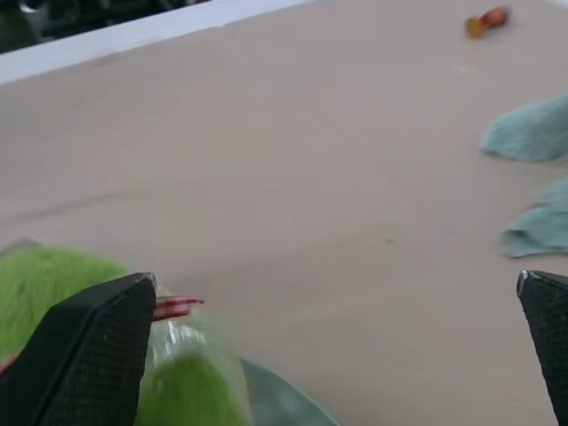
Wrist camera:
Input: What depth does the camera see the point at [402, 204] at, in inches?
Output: The camera is 15.4 inches from the point at [402, 204].
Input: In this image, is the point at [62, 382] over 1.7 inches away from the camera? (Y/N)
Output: Y.
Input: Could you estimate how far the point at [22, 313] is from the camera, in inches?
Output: About 5.5 inches from the camera.
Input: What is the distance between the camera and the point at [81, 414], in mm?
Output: It's roughly 66 millimetres from the lens.
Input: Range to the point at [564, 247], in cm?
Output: Roughly 33.7 centimetres from the viewpoint.
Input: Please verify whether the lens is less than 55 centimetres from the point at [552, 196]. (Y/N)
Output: Y.
